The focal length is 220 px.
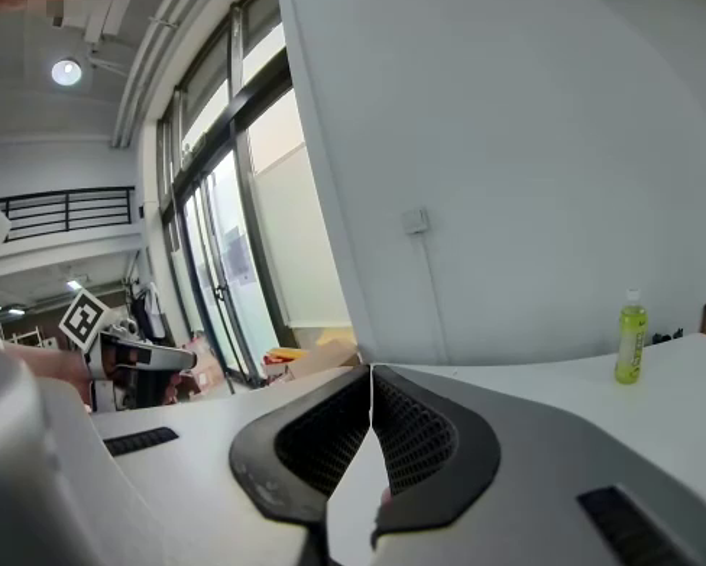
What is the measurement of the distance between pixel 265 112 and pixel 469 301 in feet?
6.239

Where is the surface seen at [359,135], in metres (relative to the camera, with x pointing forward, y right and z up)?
(0.710, 0.017, 0.556)

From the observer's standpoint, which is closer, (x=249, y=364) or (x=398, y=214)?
(x=398, y=214)

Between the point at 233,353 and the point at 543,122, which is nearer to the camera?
the point at 543,122

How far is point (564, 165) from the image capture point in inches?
15.94

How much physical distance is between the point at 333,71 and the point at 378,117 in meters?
0.356

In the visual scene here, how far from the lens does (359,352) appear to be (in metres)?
0.937

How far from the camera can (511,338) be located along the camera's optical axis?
615mm

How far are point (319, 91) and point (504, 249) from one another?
3.229ft

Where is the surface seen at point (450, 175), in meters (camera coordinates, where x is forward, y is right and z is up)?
(0.593, 0.308, 0.336)

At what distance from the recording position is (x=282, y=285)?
61.44 inches

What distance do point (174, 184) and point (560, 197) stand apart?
3.448m

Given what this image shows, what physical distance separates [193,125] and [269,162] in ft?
6.200

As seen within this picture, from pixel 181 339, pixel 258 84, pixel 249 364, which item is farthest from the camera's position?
pixel 181 339

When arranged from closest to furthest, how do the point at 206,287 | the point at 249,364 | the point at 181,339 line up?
the point at 249,364 < the point at 206,287 < the point at 181,339

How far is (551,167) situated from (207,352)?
3183mm

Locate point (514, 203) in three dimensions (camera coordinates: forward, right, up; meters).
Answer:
(0.517, 0.479, 0.228)

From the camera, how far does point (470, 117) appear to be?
50.5 cm

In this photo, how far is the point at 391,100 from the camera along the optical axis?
612 mm

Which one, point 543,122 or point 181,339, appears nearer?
point 543,122

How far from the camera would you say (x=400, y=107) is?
0.606 metres

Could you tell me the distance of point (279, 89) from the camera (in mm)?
1180

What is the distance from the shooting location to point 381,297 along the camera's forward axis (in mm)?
831
